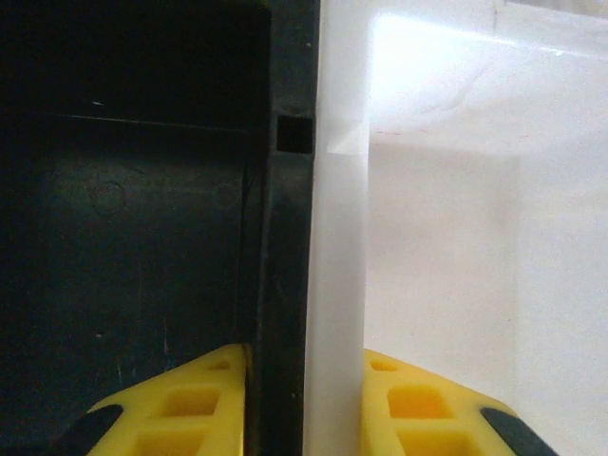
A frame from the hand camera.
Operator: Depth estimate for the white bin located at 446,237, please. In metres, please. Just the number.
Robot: 0.168
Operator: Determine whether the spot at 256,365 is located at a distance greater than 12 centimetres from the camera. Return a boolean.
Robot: false
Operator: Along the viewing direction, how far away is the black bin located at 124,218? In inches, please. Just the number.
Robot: 5.4
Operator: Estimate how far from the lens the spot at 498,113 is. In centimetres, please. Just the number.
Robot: 13.6
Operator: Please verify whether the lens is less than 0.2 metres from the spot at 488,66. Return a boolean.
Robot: true
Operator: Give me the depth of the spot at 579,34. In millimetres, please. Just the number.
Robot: 97
